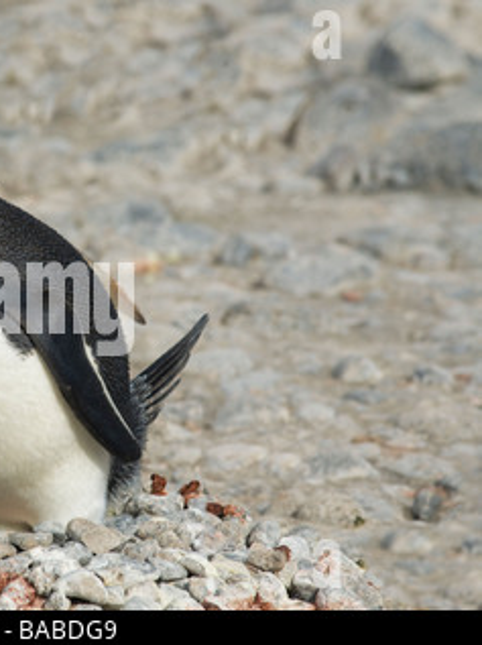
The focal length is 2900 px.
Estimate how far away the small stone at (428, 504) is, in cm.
827.3
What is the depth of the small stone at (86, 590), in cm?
585.5
